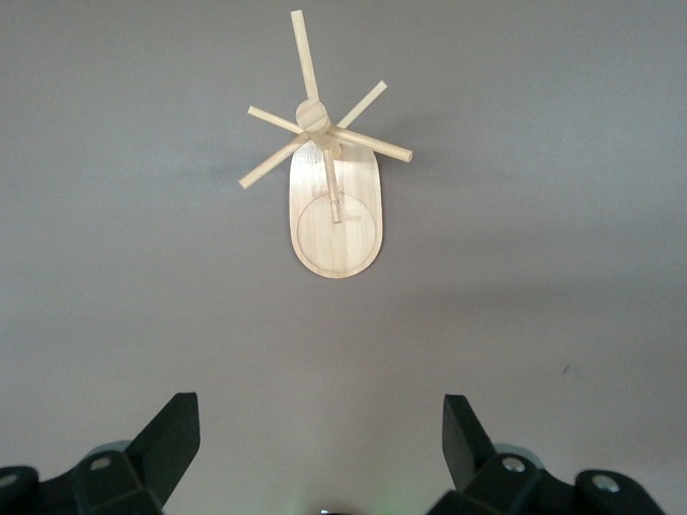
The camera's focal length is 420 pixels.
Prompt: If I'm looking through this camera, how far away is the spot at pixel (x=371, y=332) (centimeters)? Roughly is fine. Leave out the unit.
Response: 66

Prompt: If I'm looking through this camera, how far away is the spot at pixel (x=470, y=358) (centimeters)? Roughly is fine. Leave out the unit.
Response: 66

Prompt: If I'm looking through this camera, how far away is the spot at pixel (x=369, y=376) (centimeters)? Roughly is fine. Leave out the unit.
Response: 67

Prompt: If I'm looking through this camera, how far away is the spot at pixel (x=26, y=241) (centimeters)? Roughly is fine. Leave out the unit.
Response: 65

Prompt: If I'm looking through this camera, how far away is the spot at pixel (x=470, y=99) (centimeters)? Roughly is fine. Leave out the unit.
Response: 60

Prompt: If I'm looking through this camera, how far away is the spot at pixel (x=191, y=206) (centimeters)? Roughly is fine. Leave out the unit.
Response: 63

